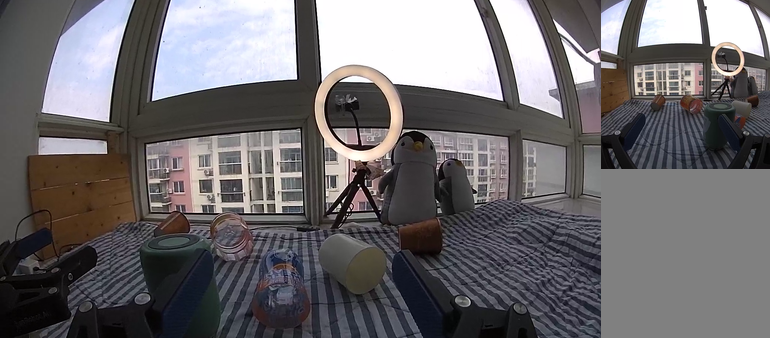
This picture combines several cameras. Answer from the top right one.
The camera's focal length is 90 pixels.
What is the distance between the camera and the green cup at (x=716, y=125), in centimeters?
Roughly 16.4 cm from the viewpoint.

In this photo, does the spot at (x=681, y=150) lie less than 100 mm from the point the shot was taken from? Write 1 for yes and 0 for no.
0

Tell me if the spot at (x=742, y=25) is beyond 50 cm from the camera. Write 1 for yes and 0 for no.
1

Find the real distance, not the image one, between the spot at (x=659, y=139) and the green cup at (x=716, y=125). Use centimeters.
About 17.6 cm, straight-line.

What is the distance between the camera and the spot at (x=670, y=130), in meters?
The camera is 0.283 m from the spot at (x=670, y=130).

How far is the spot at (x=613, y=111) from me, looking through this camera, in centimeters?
Looks like 35.8 cm.

